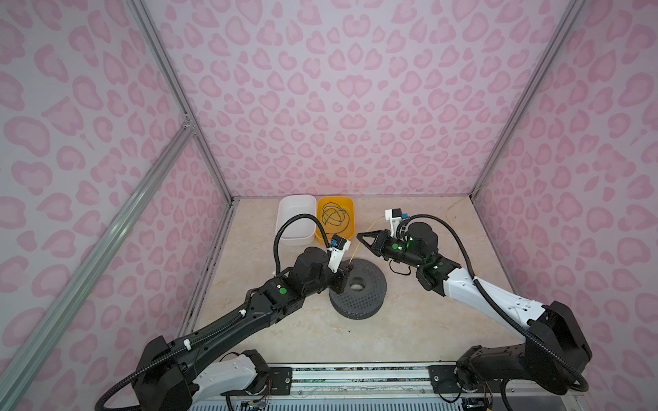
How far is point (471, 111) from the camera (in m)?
0.949
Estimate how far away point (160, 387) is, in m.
0.387
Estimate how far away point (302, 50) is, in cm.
80.8
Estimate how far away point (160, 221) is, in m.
0.818
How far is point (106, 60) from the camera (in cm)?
62.9
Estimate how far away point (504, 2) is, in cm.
71.9
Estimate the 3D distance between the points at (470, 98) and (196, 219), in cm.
112.8
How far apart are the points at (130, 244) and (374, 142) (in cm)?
88.8
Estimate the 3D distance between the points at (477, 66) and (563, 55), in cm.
23.0
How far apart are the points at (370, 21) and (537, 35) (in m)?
0.501
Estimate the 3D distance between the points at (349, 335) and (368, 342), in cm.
6.4
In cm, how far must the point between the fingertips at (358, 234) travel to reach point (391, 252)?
12.4
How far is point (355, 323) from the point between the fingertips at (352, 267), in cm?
22.8
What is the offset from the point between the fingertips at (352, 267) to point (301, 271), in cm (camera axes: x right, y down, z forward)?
-12.1, -3.0, -19.6
